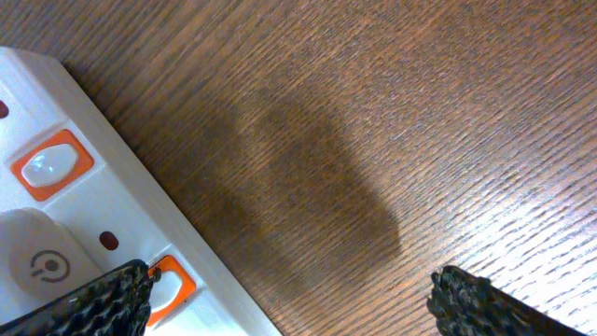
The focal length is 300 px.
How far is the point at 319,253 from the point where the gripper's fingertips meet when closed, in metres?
0.025

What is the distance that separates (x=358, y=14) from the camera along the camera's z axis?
4.15 inches

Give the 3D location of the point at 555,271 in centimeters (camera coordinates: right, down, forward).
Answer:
(9.4, 3.8, 10.9)

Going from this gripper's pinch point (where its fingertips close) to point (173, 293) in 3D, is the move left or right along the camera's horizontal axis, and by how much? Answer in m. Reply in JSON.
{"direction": "left", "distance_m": 0.041}

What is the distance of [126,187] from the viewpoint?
0.102 metres

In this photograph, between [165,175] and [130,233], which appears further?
[165,175]

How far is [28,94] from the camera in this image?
0.334 ft

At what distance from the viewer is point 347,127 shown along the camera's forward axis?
0.111 metres

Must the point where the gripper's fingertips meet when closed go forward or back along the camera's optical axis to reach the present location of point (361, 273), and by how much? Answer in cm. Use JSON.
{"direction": "forward", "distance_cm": 2.3}

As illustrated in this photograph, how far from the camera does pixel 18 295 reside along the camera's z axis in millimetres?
71

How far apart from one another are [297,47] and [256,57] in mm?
16

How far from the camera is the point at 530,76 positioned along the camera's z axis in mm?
102

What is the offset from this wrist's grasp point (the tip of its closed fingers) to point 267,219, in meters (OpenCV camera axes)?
(-0.011, -0.014, 0.024)

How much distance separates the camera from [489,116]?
105mm

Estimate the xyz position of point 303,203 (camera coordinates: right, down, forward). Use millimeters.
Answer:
(3, 14, 116)

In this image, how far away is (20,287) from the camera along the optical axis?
7.1 centimetres

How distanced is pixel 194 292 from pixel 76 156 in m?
0.061

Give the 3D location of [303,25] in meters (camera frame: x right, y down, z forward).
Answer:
(0.003, -0.051, 0.108)

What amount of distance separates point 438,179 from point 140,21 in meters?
0.126

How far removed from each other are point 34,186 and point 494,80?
0.160 metres

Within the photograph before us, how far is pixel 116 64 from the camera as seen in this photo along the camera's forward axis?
0.117 meters

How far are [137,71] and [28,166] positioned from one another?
4.9 centimetres
